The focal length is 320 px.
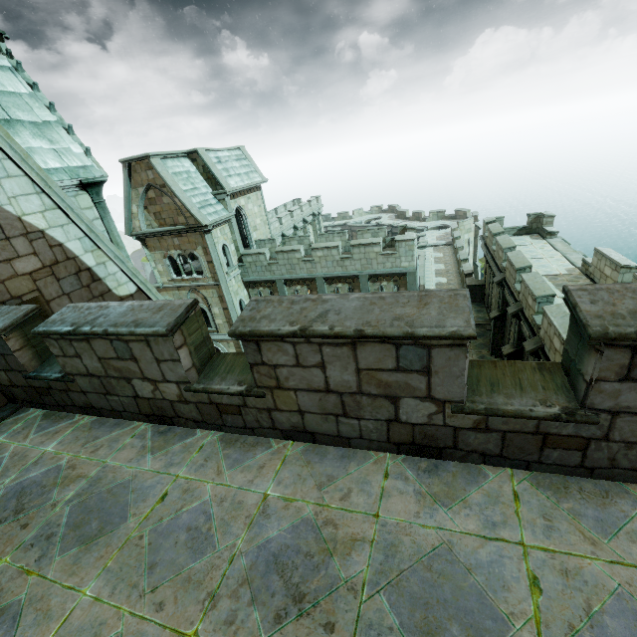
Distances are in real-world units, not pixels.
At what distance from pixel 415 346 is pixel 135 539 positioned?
3.39 metres

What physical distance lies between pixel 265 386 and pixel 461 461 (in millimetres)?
2281

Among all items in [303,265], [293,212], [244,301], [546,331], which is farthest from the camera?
[293,212]

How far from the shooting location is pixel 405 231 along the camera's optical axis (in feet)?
75.5

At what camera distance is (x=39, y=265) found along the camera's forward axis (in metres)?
6.32

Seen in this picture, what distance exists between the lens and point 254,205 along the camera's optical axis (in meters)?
27.0

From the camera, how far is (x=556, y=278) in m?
15.4

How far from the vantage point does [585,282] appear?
47.9 ft

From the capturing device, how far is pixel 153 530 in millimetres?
3291

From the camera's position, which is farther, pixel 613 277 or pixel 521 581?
pixel 613 277

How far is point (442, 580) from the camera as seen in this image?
2.52m

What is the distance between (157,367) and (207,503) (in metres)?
1.74

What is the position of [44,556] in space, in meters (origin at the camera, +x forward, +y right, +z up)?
(3.23, -2.78, -2.42)

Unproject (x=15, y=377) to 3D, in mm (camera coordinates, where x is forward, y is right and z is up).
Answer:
(5309, -5051, -987)

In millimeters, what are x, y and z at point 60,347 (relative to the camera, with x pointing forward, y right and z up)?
(4504, -3652, -415)

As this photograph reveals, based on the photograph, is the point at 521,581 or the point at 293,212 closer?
the point at 521,581

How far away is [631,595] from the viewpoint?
227 cm

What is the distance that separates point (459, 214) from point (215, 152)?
36.4 meters

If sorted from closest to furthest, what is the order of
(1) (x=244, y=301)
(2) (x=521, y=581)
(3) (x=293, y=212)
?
(2) (x=521, y=581) < (1) (x=244, y=301) < (3) (x=293, y=212)

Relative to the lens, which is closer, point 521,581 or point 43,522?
point 521,581

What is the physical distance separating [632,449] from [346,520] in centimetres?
259

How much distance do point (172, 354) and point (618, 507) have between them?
469cm

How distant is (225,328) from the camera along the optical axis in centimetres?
2488
